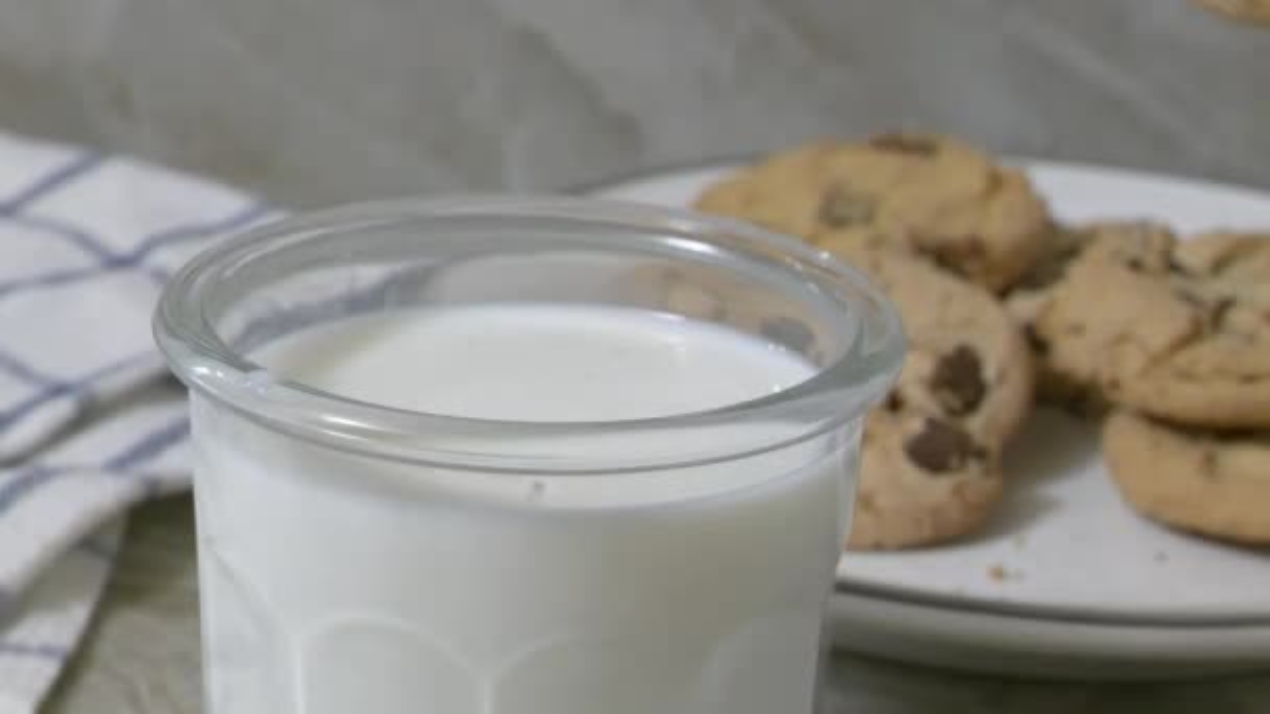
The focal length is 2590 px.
Can you see whether the chocolate chip cookie seen at (897, 201) or the jar rim seen at (475, 435) is farther from the camera?
Answer: The chocolate chip cookie
Compare the real-world size of the chocolate chip cookie seen at (897, 201) and the chocolate chip seen at (941, 447). Which is larger?
Answer: The chocolate chip cookie
Roughly how long would you say the jar rim seen at (475, 435) is?
Answer: Approx. 7.9 cm
